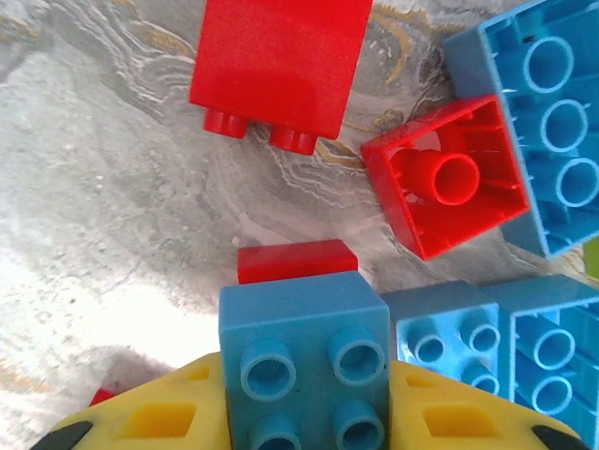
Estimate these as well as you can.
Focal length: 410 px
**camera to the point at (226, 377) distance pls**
7 cm

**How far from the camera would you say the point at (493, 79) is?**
10 cm

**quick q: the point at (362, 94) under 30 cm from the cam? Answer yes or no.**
yes

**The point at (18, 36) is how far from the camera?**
10 cm

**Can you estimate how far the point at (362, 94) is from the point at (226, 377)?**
8 cm

